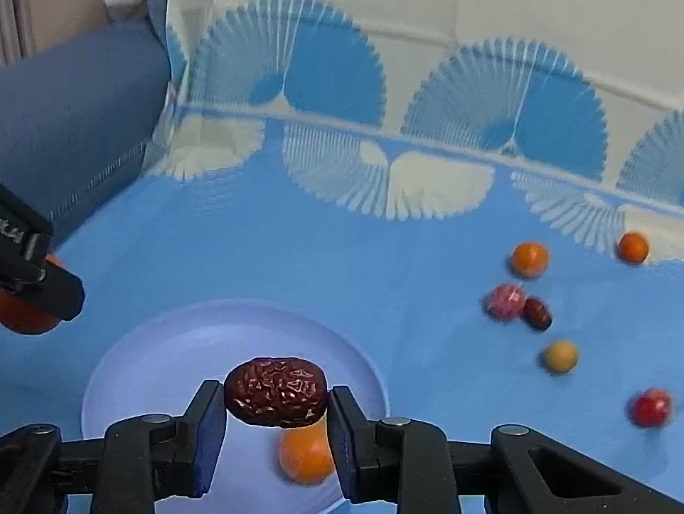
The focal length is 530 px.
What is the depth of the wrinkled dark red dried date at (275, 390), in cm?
14.0
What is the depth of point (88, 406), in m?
0.322
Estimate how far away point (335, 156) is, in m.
0.657
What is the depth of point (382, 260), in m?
0.504
